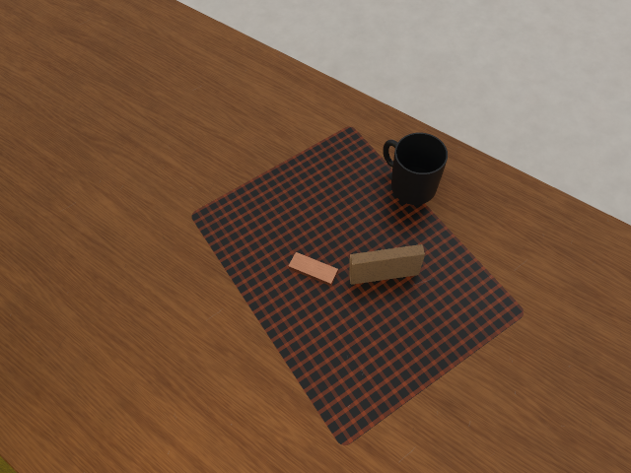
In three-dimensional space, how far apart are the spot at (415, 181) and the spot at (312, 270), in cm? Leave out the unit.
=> 21
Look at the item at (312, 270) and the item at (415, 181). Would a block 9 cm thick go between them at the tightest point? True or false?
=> true
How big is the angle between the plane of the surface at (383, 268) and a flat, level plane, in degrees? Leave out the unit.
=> 90
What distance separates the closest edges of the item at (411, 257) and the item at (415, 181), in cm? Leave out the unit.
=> 11
